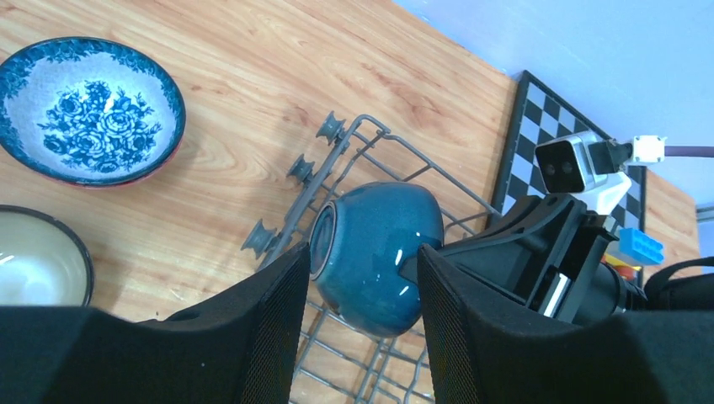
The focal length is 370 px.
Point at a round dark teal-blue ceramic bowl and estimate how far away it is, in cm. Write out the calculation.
Pixel: (373, 227)
Edge pixels: (350, 324), (394, 181)
Span in pixels = √((394 − 350)² + (324 − 181)²) = 150 px
Physical span ≈ 10.3 cm
Depth = focal length × physical span ÷ span in pixels = 370 × 10.3 ÷ 150 = 25.4 cm
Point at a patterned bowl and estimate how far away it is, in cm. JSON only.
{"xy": [93, 109], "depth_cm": 30.3}
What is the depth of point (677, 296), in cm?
22.3
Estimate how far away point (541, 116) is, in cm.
57.1
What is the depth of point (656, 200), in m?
0.69
